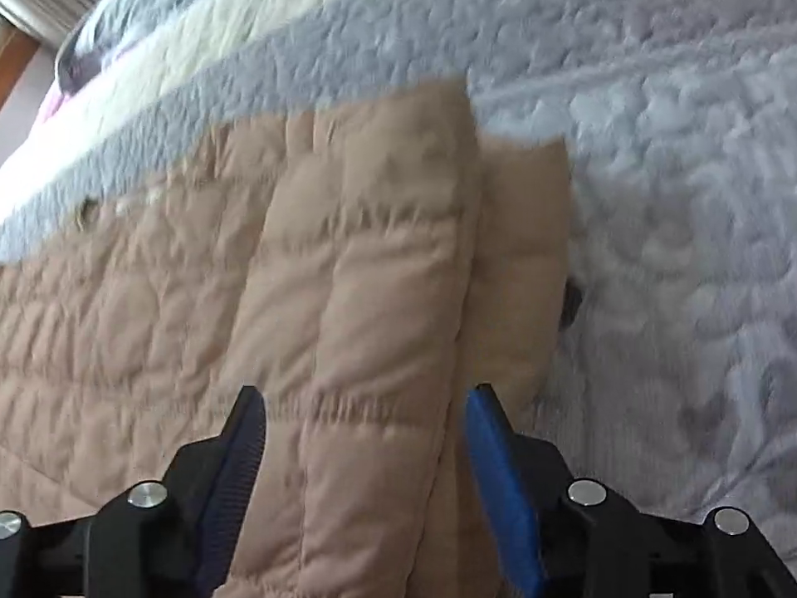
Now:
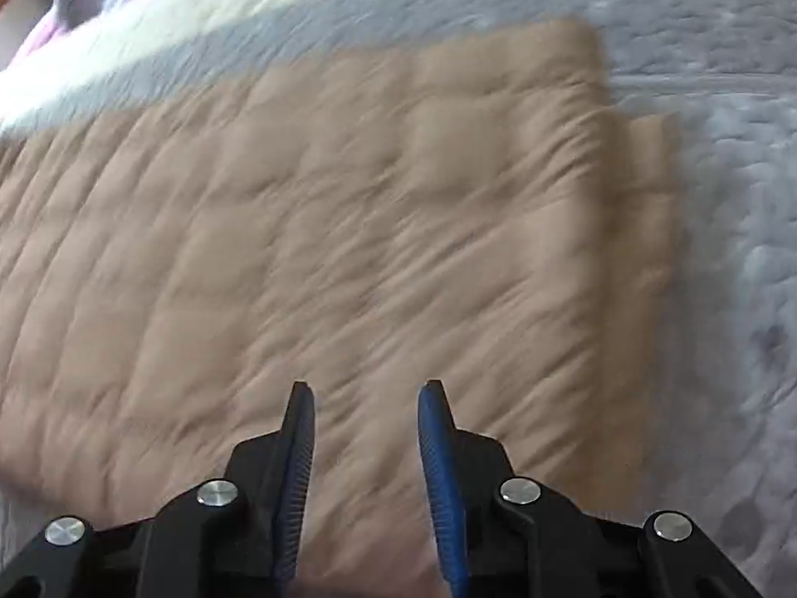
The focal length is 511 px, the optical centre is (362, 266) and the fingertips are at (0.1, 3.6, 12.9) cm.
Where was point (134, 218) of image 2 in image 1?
[104, 306]
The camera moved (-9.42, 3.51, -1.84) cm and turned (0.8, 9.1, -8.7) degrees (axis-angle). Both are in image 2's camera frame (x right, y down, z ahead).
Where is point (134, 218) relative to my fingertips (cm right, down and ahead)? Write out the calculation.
Same point in image 1: (104, 306)
Lens distortion: too large to triangulate
Depth by eye ≈ 27.6 cm
Right of the camera ≈ -13.3 cm
Down from the camera ≈ -2.8 cm
Offset = (right, down, depth) − fingertips = (-13.3, -2.8, 27.6) − (0.1, 3.6, 12.9) = (-13.4, -6.4, 14.7) cm
If I closed now, would that point be between the fingertips? no
